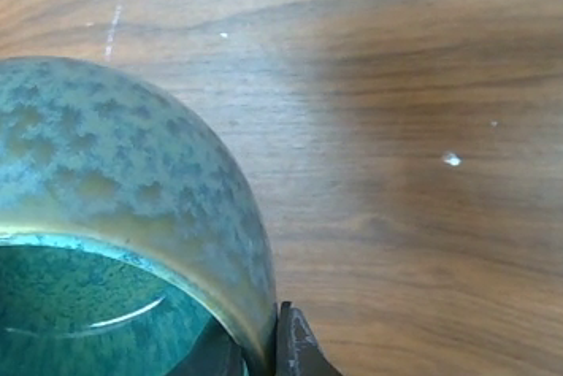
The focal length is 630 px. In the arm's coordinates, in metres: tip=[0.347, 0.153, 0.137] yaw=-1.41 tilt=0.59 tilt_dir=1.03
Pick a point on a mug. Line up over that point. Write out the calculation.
Mug: at (29, 237)
Going straight down, the gripper lands at: (405, 152)
Offset right in the image ~ -0.015 m
Offset up in the image ~ 0.042 m (measured in the arm's xy plane; from this camera angle, the point appears below the landing spot)
Image right, in the arm's axes = (cos(yaw), sin(yaw)) = (cos(-1.41), sin(-1.41)) = (0.160, -0.987)
Image up, in the arm's axes = (-sin(yaw), cos(yaw)) = (0.987, 0.160)
Move = offset right * image right + offset up * image up = -0.015 * (0.160, -0.987) + 0.042 * (0.987, 0.160) = (0.039, 0.022) m
Target = tip + move = (0.347, 0.153) + (0.039, 0.022) = (0.386, 0.175) m
Distance to move = sqrt(0.039**2 + 0.022**2) = 0.045 m
Lined up before the move (within 0.02 m)? 0.045 >= 0.02, so no
